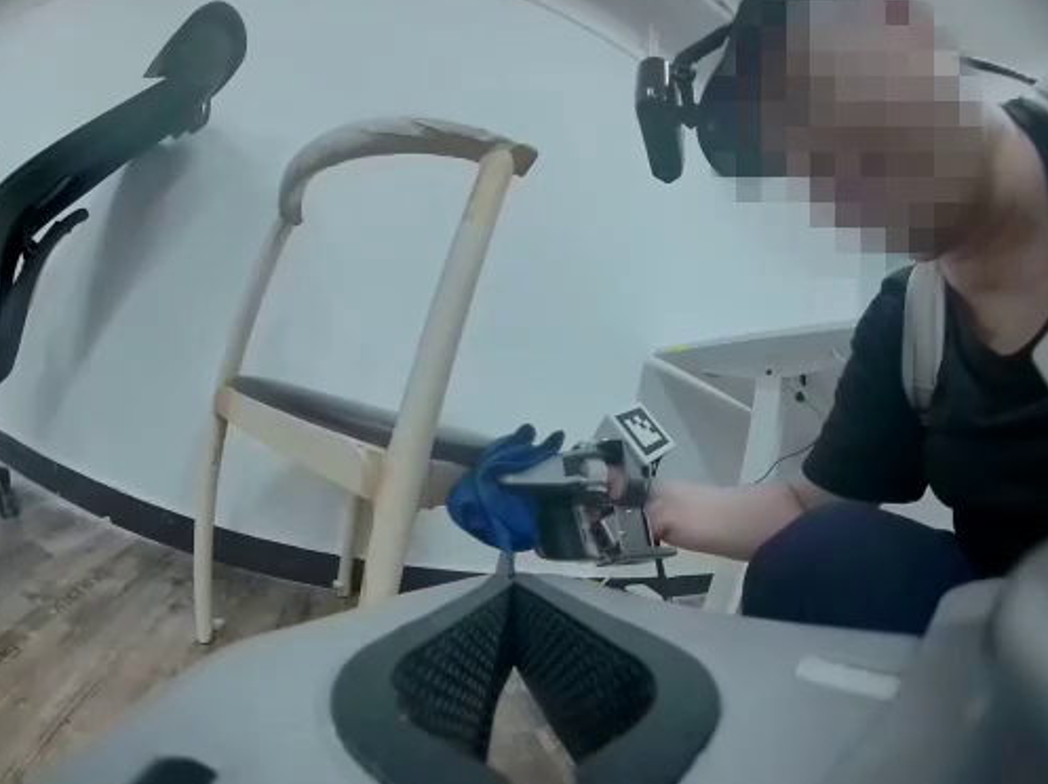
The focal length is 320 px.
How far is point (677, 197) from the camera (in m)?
0.936
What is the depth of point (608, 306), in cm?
83.4
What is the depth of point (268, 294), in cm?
56.1
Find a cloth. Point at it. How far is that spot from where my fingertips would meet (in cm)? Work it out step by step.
Where the fingertips would meet: at (523, 570), depth ≈ 11.0 cm
Cloth: at (498, 515), depth ≈ 26.7 cm
Ahead = object depth - fingertip depth = 26.7 - 11.0 = 15.7 cm
Right of the fingertips ≈ -1.1 cm
Down from the fingertips ≈ 2.5 cm
Straight-line distance = √(ahead² + right² + down²) = √(15.7² + (-1.1)² + 2.5²) = 15.9 cm
